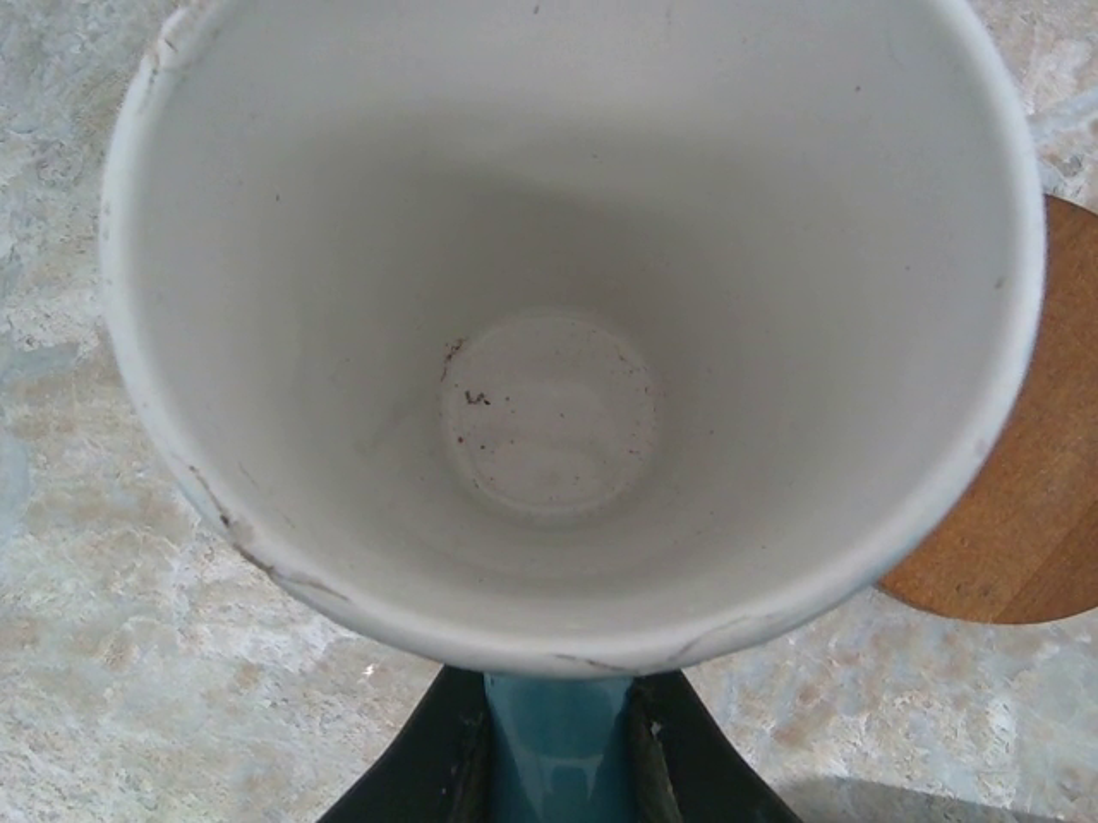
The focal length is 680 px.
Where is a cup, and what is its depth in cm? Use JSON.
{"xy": [549, 412], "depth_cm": 15.6}
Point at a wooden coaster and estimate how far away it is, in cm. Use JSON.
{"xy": [1013, 515], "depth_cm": 16.1}
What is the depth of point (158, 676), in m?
0.17
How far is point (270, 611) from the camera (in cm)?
17.0
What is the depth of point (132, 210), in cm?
6.1
